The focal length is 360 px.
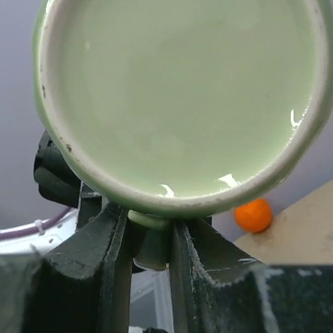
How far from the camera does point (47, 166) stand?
301 millimetres

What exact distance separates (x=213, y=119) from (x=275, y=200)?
735 mm

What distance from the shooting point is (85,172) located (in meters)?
0.089

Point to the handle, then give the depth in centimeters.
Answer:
[149, 246], 11.3 centimeters

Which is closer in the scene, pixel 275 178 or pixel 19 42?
pixel 275 178

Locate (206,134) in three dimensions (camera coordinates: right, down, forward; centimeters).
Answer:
(1.0, -0.8, 9.1)

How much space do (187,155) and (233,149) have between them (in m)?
0.012

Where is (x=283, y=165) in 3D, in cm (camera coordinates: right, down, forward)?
(2.9, 0.0, 9.0)

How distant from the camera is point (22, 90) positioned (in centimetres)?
62.7

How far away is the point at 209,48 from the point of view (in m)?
0.085

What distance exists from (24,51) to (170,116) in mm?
589

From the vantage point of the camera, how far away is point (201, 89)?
0.087 metres

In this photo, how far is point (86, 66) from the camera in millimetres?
86

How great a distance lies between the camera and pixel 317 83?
85 mm

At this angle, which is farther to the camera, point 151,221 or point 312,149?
point 312,149

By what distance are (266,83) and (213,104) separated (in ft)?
0.044

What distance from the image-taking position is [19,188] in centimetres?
72.0
